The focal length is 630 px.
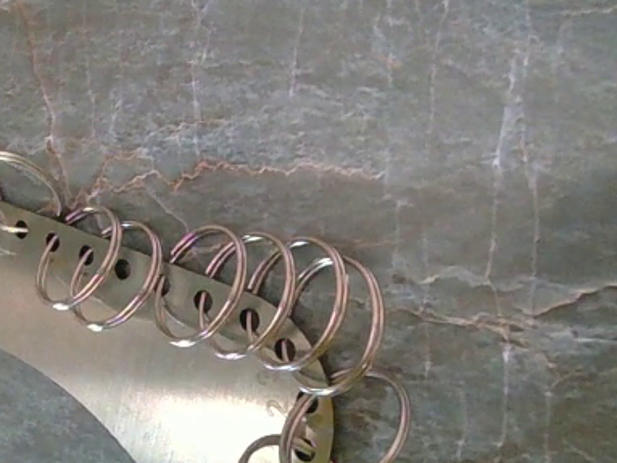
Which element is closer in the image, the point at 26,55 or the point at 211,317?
the point at 211,317

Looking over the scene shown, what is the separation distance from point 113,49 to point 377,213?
0.067 metres

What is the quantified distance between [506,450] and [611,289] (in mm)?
28

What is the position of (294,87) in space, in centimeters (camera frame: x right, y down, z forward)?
(-0.3, -2.5, 11.2)

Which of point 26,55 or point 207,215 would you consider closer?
point 207,215

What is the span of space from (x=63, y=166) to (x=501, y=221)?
0.091m

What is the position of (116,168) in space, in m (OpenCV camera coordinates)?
(-0.039, -0.013, 0.128)

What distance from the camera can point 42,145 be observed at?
0.137 metres

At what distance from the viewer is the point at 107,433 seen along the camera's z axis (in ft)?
0.418

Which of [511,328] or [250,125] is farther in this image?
[250,125]

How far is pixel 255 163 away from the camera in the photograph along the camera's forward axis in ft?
0.376

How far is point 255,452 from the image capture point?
0.362ft

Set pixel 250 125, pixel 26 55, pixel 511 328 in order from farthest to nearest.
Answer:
pixel 26 55
pixel 250 125
pixel 511 328

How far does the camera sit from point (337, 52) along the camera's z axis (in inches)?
4.27

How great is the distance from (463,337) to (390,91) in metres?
0.041

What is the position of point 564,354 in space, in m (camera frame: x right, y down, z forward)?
(0.037, 0.018, 0.092)

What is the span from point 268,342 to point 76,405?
0.052m

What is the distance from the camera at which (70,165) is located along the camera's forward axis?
0.134 meters

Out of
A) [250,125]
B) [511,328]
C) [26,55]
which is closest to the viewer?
[511,328]

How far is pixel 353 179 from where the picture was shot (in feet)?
0.350

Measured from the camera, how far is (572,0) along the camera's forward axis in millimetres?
94

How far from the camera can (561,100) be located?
9.4 centimetres
